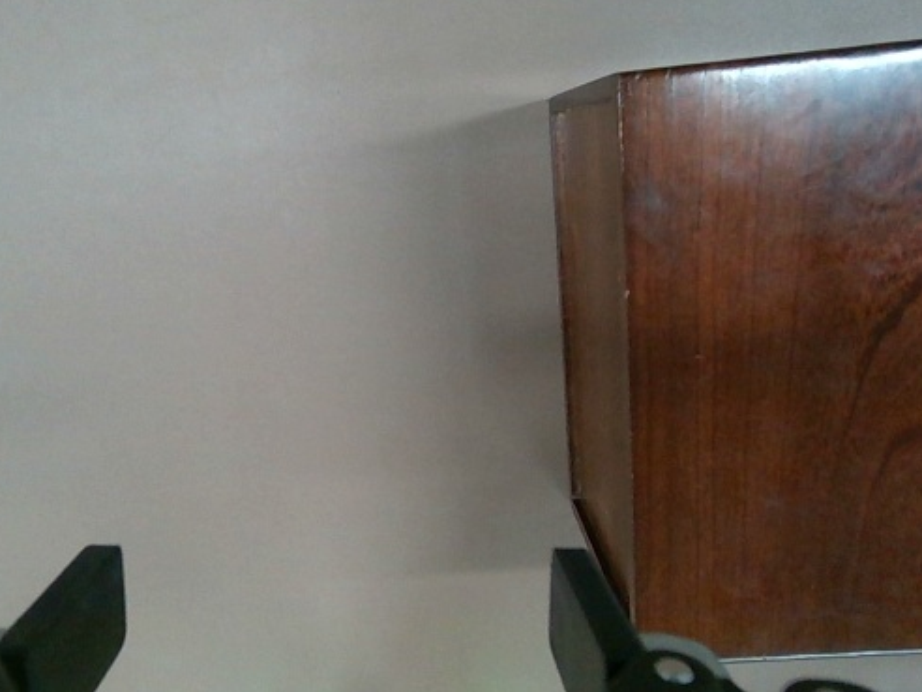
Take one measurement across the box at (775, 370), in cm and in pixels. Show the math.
Real size ≈ 33.6 cm
Edge pixels: (762, 58), (787, 650)
Apparent size = √((787 − 762)² + (650 − 58)²) = 593 px
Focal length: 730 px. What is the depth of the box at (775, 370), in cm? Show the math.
Depth = focal length × real size ÷ apparent size = 730 × 33.6 ÷ 593 = 41.4 cm
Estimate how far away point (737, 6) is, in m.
0.546
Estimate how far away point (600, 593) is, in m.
0.128
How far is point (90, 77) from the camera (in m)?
0.587
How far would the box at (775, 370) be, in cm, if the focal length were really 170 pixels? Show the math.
Depth = focal length × real size ÷ apparent size = 170 × 33.6 ÷ 593 = 9.6 cm
